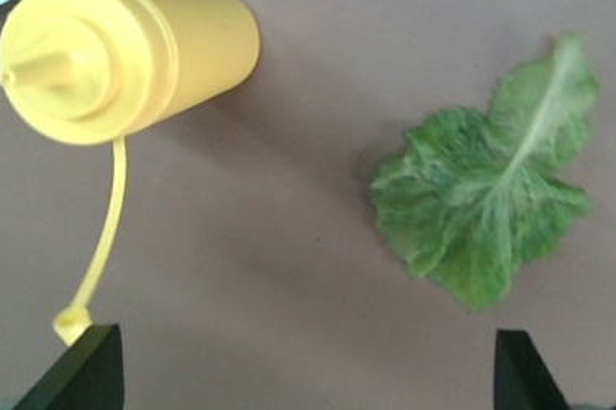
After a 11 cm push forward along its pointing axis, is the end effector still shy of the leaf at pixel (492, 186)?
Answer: yes
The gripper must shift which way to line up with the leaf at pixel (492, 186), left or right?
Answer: right
